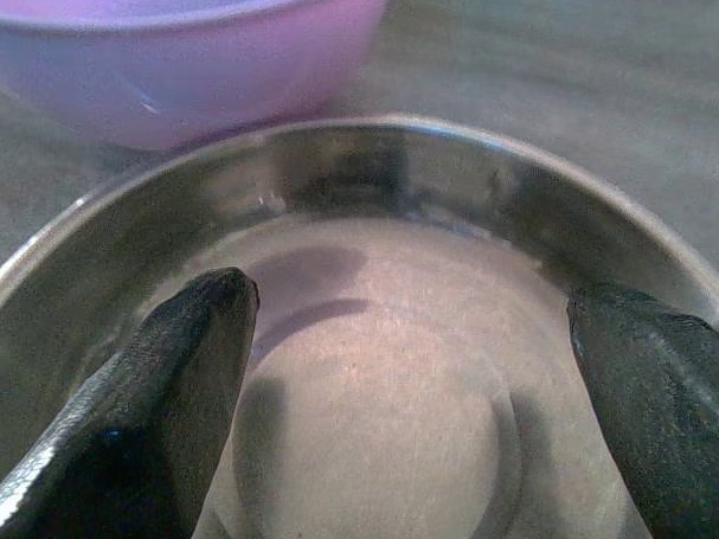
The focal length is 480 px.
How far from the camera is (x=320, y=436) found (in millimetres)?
109

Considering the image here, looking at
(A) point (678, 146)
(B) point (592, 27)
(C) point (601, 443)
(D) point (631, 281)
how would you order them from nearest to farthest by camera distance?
(C) point (601, 443) → (D) point (631, 281) → (A) point (678, 146) → (B) point (592, 27)

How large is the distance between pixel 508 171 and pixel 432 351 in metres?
0.051

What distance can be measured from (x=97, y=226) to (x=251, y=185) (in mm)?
39

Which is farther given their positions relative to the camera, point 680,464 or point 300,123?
point 300,123

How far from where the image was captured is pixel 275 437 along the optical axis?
10.9cm

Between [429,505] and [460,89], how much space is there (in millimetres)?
147

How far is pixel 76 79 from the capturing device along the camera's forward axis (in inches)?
4.54

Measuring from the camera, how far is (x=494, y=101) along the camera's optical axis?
0.180 meters

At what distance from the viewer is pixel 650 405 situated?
0.234 feet

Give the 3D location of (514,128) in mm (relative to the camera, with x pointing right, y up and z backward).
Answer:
(55, 50, -169)

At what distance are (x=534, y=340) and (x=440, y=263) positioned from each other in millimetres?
33

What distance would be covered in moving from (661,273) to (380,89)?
0.117 meters

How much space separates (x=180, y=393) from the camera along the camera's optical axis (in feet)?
0.208

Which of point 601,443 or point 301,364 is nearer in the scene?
point 601,443

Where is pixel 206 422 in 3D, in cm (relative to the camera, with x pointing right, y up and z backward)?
(-2.3, -2.3, -7.3)

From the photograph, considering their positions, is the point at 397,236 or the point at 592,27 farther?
the point at 592,27

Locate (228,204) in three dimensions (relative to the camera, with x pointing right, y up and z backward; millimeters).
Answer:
(-36, 18, -129)

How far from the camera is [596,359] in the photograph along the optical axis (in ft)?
0.297

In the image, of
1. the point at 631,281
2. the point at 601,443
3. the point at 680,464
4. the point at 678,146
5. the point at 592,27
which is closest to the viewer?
the point at 680,464

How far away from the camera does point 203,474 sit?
2.91 inches

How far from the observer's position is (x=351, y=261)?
135mm

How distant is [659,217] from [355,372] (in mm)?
103
